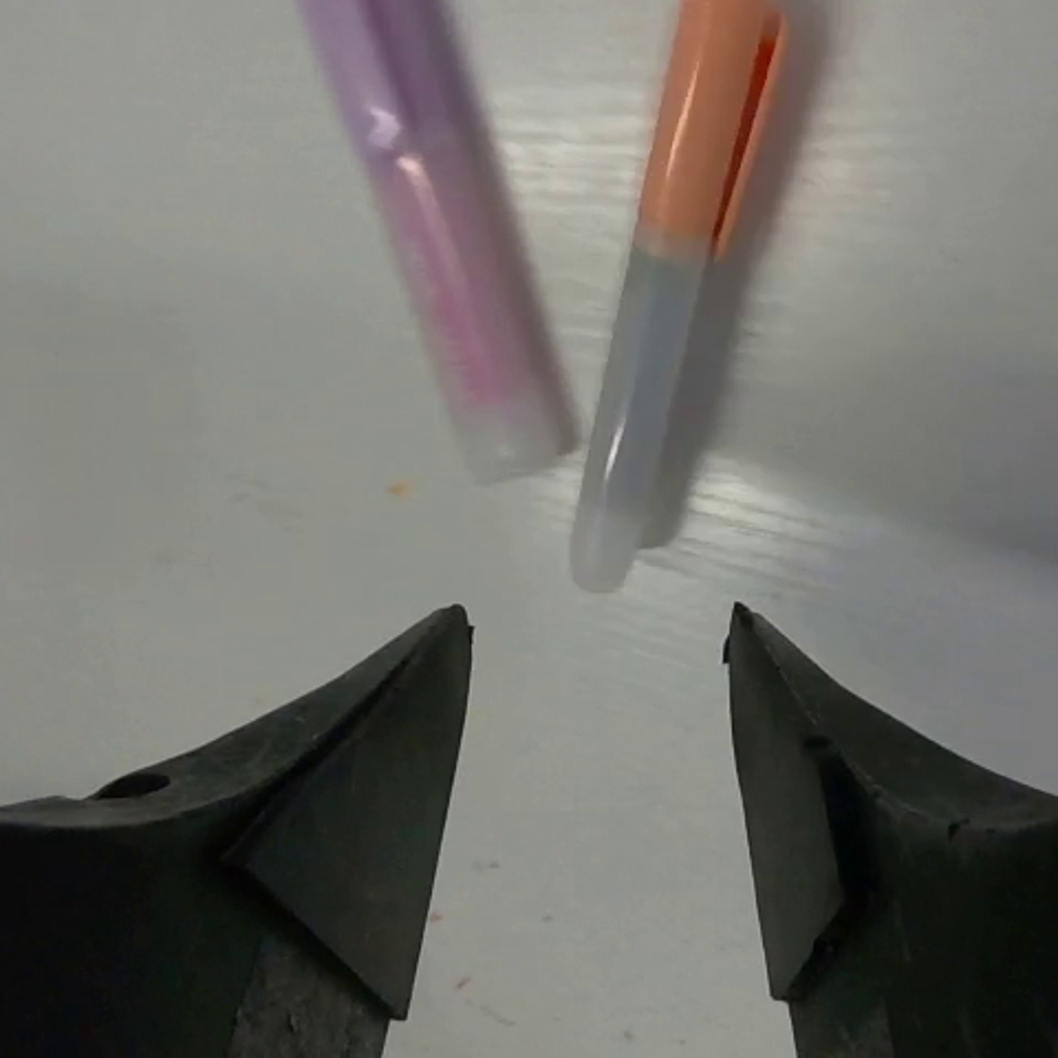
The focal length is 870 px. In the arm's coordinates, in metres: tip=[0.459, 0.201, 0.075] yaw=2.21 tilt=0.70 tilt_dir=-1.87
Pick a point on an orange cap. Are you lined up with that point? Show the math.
Orange cap: pixel (728, 49)
Where the gripper would land, going straight down: (704, 542)
Gap right in the picture: about 0.010 m
Gap up in the picture: about 0.094 m
Picture right, in the arm's axes = (cos(yaw), sin(yaw)) = (cos(2.21), sin(2.21)) = (-0.597, 0.803)
Picture up, in the arm's axes = (-sin(yaw), cos(yaw)) = (-0.803, -0.597)
Move = gap right * picture right + gap up * picture up = 0.010 * (-0.597, 0.803) + 0.094 * (-0.803, -0.597) = (-0.081, -0.048) m
Goal = tip + move = (0.459, 0.201) + (-0.081, -0.048) = (0.378, 0.153) m
Distance to move = sqrt((-0.081)^2 + (-0.048)^2) = 0.094 m
Lined up (within 0.02 m)? 0.094 >= 0.02, so no
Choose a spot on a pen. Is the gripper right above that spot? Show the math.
Pen: pixel (400, 82)
Where the gripper would land, going straight down: (704, 542)
Gap right in the picture: about -0.060 m
Gap up in the picture: about 0.094 m
Picture right, in the arm's axes = (cos(yaw), sin(yaw)) = (cos(2.21), sin(2.21)) = (-0.597, 0.803)
Picture up, in the arm's axes = (-sin(yaw), cos(yaw)) = (-0.803, -0.597)
Move = gap right * picture right + gap up * picture up = -0.060 * (-0.597, 0.803) + 0.094 * (-0.803, -0.597) = (-0.040, -0.104) m
Goal = tip + move = (0.459, 0.201) + (-0.040, -0.104) = (0.419, 0.097) m
Distance to move = sqrt((-0.040)^2 + (-0.104)^2) = 0.111 m
Lined up (within 0.02 m)? 0.111 >= 0.02, so no
